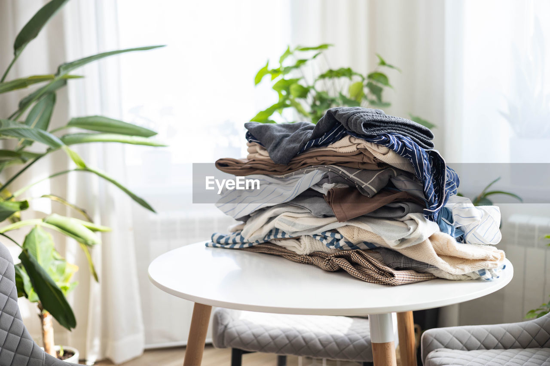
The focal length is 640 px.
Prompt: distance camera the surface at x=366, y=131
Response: 1.3 meters

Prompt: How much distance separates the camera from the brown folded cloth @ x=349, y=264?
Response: 1.3 meters

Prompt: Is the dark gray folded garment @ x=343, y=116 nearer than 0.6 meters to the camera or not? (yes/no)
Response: no

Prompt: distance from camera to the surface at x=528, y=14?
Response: 2.3 meters

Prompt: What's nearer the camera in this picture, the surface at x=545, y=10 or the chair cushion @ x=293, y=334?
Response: the chair cushion @ x=293, y=334

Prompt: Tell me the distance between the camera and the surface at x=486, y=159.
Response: 2.5 meters

